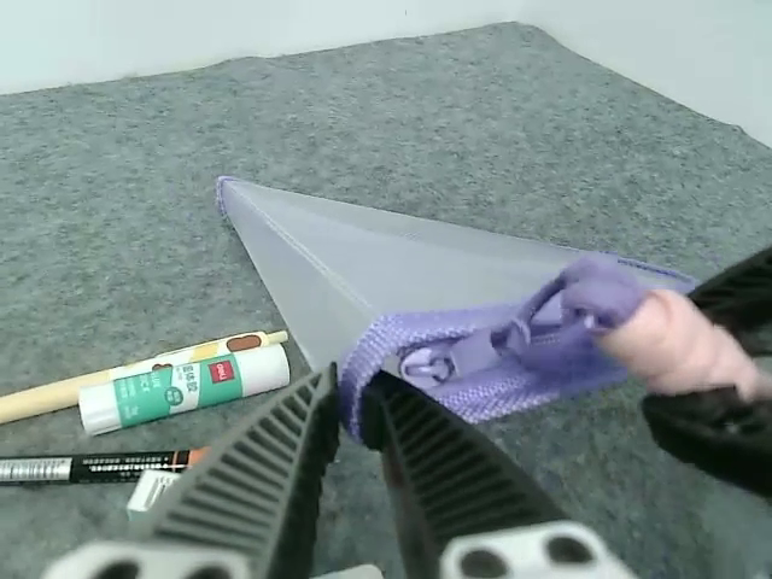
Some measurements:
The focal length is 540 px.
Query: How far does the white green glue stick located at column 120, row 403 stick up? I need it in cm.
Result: 1.8
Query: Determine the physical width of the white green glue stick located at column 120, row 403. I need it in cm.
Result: 1.9
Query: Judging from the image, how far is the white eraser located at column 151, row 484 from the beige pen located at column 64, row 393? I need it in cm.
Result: 6.2
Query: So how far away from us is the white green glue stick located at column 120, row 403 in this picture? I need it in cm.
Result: 21.1
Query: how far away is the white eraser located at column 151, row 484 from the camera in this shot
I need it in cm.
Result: 19.1
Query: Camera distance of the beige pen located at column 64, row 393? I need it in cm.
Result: 22.1
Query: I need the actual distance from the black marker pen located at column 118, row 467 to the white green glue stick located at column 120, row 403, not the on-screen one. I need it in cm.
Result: 2.4
